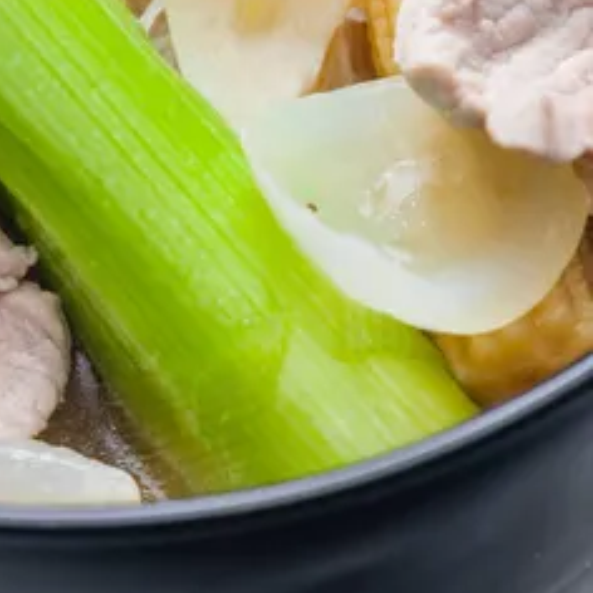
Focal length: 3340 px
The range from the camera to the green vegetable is 39.0 centimeters.
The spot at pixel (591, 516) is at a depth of 37.5 centimeters.
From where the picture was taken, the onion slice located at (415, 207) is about 37.9 centimeters away.
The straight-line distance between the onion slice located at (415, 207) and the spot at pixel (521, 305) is 1.6 centimeters.
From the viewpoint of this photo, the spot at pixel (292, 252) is 38.3 centimeters away.
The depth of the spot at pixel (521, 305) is 37.4 centimeters.
